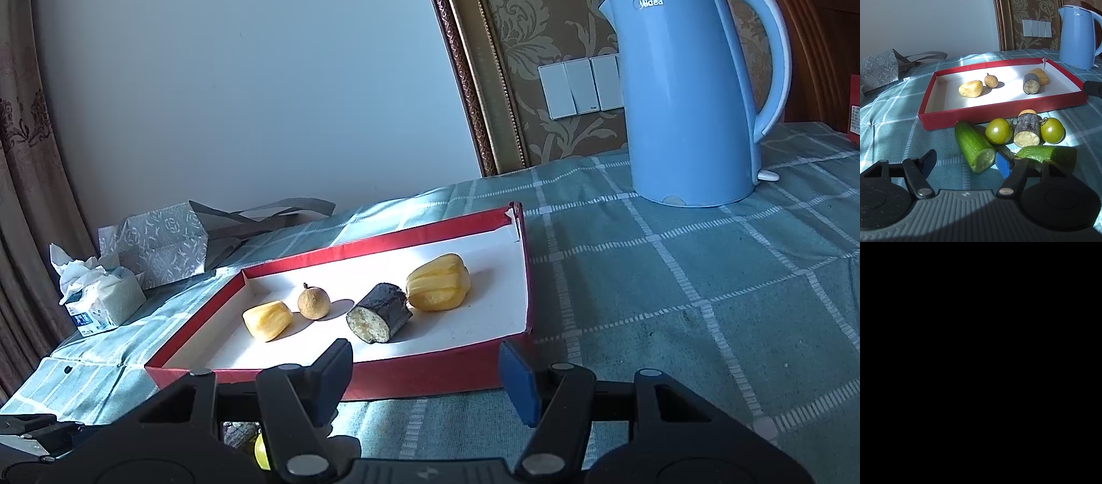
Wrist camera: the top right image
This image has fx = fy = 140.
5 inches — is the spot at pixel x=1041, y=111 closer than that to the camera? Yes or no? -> no
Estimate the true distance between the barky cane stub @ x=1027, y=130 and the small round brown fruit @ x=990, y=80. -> 15.5 centimetres
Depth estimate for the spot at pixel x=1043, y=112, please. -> 22.2 centimetres
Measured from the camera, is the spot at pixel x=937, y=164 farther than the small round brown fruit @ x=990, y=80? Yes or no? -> no
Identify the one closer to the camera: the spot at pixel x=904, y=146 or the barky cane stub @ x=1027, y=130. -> the barky cane stub @ x=1027, y=130
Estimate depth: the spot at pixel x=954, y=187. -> 14.1 centimetres
